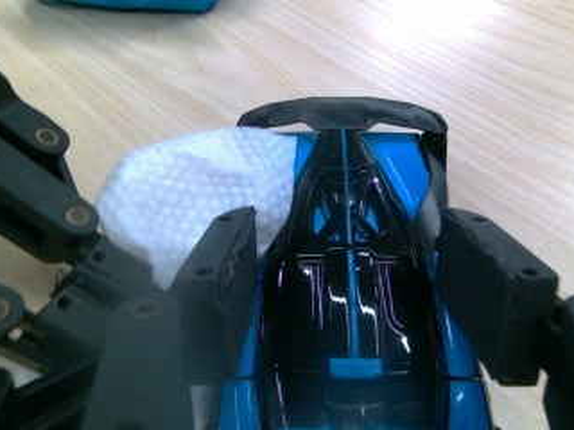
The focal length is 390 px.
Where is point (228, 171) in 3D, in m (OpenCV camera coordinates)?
(-0.015, -0.012, 0.105)

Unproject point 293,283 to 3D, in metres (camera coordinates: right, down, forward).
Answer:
(0.002, 0.017, 0.097)

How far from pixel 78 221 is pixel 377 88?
0.467 ft

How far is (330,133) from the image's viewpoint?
0.13 m

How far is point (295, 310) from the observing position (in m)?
0.09

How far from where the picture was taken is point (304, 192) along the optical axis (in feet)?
0.37

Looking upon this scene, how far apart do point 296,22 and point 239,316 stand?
19.4 centimetres

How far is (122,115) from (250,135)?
8.8 centimetres

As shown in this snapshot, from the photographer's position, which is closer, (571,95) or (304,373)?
(304,373)

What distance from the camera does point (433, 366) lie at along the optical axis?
8.7cm

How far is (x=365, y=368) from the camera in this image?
3.24 inches

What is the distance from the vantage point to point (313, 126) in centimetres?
13.0

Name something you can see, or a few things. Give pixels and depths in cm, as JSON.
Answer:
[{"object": "blue toy car", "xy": [350, 296], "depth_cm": 9.1}]

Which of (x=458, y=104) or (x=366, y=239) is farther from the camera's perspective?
(x=458, y=104)

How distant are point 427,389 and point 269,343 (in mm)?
38

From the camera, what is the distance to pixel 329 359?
0.278ft

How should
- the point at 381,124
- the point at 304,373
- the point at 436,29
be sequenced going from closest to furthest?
the point at 304,373 < the point at 381,124 < the point at 436,29

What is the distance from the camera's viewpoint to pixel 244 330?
0.256 ft
